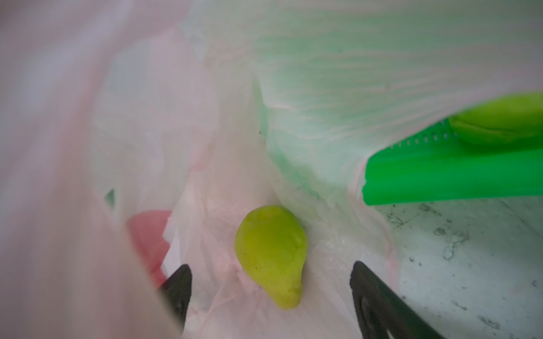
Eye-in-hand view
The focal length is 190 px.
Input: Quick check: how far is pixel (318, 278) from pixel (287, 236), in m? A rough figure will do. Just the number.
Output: 0.07
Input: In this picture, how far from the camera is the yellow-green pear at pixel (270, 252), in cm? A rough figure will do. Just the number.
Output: 16
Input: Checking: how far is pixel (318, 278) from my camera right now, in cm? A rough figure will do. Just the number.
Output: 20
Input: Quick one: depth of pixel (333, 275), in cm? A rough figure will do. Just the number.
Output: 19
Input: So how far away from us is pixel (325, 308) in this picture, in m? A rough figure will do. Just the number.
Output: 0.19
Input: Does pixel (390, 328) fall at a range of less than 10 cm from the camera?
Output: Yes.
